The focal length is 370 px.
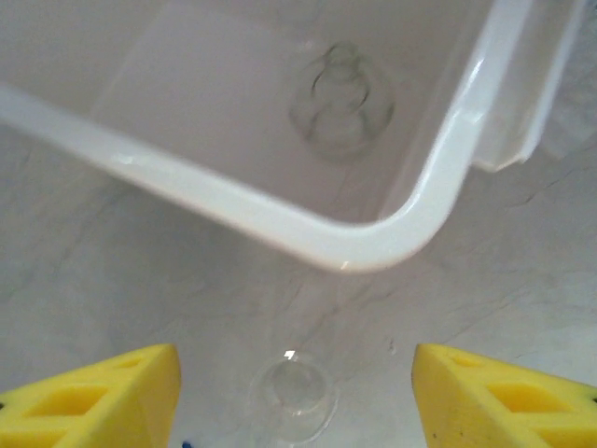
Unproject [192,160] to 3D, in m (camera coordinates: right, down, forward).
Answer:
(-0.087, -0.057, 0.318)

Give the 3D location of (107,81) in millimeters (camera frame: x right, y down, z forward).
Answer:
(-176, -136, 344)

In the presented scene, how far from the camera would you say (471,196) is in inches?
11.40

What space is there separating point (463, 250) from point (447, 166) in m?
0.184

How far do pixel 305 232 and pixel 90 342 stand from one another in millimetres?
251

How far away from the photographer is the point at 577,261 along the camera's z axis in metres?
0.269

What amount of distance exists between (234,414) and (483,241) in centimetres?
22.6

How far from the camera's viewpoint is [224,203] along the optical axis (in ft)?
0.395

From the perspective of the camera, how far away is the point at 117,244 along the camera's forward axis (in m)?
0.306

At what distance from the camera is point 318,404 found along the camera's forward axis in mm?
258

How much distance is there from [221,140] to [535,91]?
0.783 feet

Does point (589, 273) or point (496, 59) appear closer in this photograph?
point (496, 59)

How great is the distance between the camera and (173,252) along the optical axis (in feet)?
0.982

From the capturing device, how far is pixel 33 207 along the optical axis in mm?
323

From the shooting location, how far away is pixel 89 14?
1.002 feet

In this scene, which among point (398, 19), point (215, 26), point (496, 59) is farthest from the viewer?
point (215, 26)

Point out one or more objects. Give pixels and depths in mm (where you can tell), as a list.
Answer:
- desk [112,280]: 297 mm
- flask [340,98]: 317 mm
- tiny beaker [293,401]
- box [308,238]: 115 mm

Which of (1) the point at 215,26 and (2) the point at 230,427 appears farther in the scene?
(1) the point at 215,26
